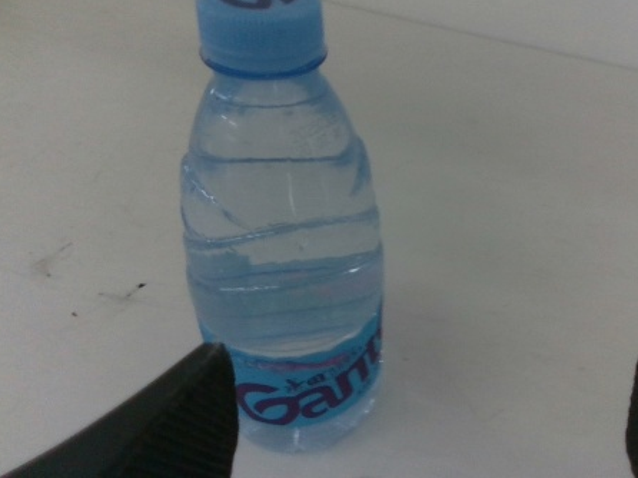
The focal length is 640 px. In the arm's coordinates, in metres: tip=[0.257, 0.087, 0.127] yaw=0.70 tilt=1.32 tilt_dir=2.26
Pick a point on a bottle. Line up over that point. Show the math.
Bottle: pixel (282, 246)
Spot straight below the gripper: below the picture
Offset right in the picture ≈ -0.038 m
Offset up in the picture ≈ 0.068 m
Picture right, in the arm's axes = (cos(yaw), sin(yaw)) = (cos(0.70), sin(0.70)) = (0.765, 0.644)
Picture up, in the arm's axes = (-sin(yaw), cos(yaw)) = (-0.644, 0.765)
Move = offset right × picture right + offset up × picture up = -0.038 × (0.765, 0.644) + 0.068 × (-0.644, 0.765) = (-0.073, 0.028) m
Goal = tip + move = (0.257, 0.087) + (-0.073, 0.028) = (0.184, 0.115) m
Distance to move = √((-0.073)² + 0.028²) = 0.078 m
Lined up already (within 0.02 m)? 0.078 ≥ 0.02, so no
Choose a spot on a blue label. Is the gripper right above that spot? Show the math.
Blue label: pixel (295, 391)
Spot straight below the gripper: below the picture
Offset right in the picture ≈ -0.038 m
Offset up in the picture ≈ 0.066 m
Picture right, in the arm's axes = (cos(yaw), sin(yaw)) = (cos(0.70), sin(0.70)) = (0.765, 0.644)
Picture up, in the arm's axes = (-sin(yaw), cos(yaw)) = (-0.644, 0.765)
Move = offset right × picture right + offset up × picture up = -0.038 × (0.765, 0.644) + 0.066 × (-0.644, 0.765) = (-0.072, 0.026) m
Goal = tip + move = (0.257, 0.087) + (-0.072, 0.026) = (0.185, 0.113) m
Distance to move = √((-0.072)² + 0.026²) = 0.077 m
Lined up (within 0.02 m)? 0.077 ≥ 0.02, so no
